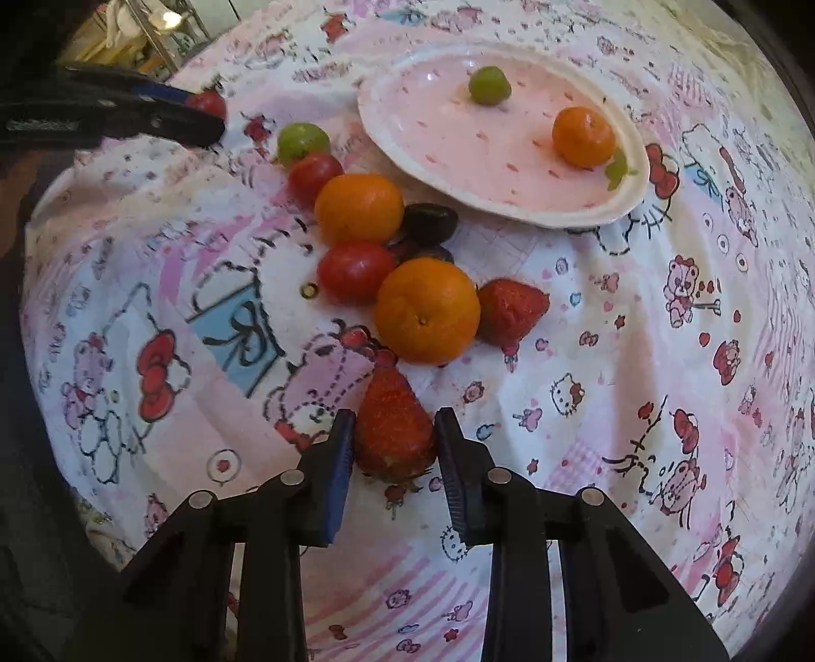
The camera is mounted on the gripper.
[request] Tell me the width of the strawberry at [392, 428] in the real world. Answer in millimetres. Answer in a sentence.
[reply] Measured across, the strawberry at [392, 428] comes to 26 mm.
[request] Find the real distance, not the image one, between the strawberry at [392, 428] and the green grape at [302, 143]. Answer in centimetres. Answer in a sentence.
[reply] From the strawberry at [392, 428] to the green grape at [302, 143] it is 15.9 cm.
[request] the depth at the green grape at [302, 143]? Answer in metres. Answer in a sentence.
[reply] The green grape at [302, 143] is at a depth of 0.150 m.
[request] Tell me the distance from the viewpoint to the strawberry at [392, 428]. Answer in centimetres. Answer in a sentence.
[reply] Along the camera's viewing axis, the strawberry at [392, 428] is 10.1 cm out.
